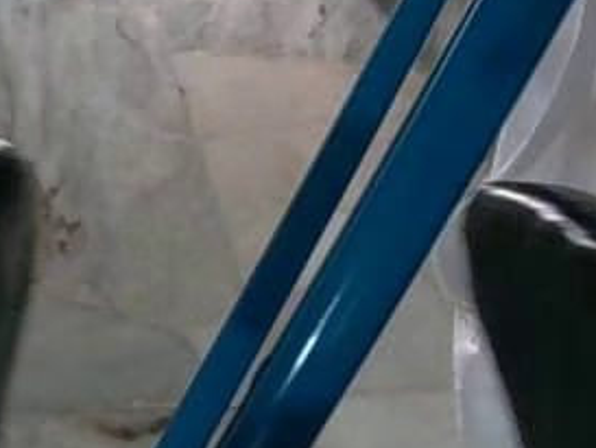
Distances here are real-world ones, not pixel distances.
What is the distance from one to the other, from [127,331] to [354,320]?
2.765 ft

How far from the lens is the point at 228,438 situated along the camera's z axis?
0.136m

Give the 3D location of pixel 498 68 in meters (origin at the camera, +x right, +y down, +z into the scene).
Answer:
(0.028, -0.022, 0.125)

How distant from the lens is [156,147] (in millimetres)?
1077

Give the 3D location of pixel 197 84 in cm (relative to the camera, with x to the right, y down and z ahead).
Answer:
(-12.9, -17.9, 112.7)

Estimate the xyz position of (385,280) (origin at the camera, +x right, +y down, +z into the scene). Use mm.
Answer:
(12, 8, 127)

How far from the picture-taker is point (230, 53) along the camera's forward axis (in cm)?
114.9

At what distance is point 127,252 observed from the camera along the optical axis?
997mm

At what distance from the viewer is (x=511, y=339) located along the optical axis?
0.106 m

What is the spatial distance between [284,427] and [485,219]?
0.138 ft

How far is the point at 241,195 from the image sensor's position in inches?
39.82

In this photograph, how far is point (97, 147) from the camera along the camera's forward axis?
1099mm

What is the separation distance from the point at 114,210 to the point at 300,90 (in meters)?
0.269

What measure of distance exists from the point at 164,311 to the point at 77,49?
465 millimetres

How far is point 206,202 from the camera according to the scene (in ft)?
3.328

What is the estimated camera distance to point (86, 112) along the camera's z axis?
1136 mm
